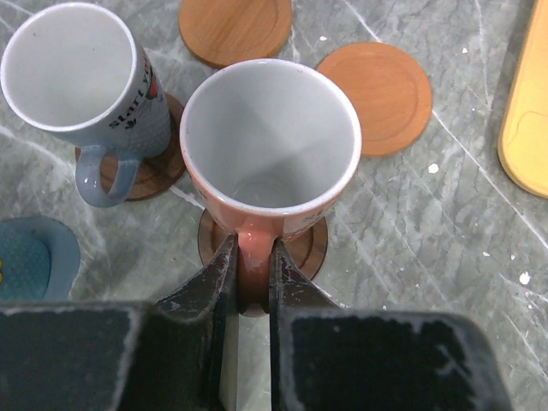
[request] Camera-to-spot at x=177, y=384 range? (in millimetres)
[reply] Roughly 46 millimetres
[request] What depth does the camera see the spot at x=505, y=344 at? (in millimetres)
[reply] Roughly 218 millimetres
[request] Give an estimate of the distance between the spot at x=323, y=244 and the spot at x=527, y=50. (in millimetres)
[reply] Roughly 209 millimetres
